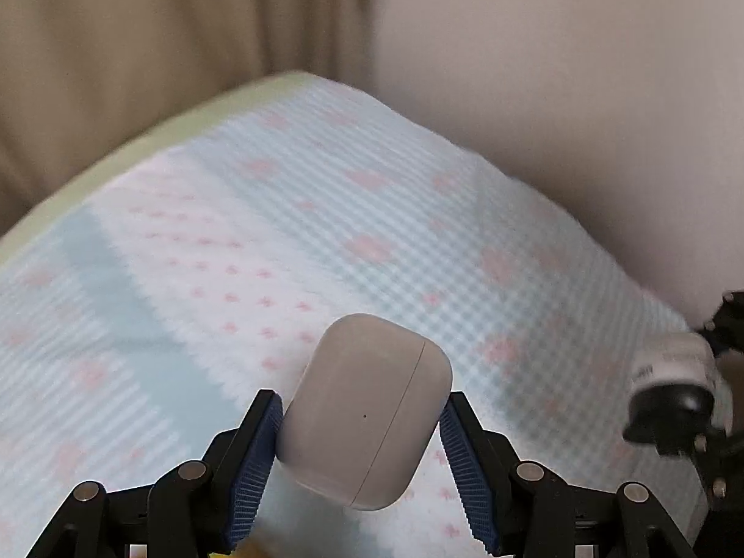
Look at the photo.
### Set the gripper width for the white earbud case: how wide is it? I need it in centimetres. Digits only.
3.9

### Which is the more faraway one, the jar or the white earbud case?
jar

